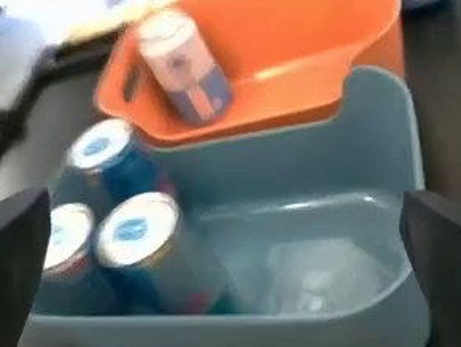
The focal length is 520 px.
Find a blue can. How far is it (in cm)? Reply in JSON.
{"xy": [108, 158], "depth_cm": 38.5}
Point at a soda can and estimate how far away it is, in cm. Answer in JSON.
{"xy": [191, 75], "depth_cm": 54.2}
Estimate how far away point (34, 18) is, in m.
4.111
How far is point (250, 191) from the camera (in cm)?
45.8
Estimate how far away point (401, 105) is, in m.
0.328
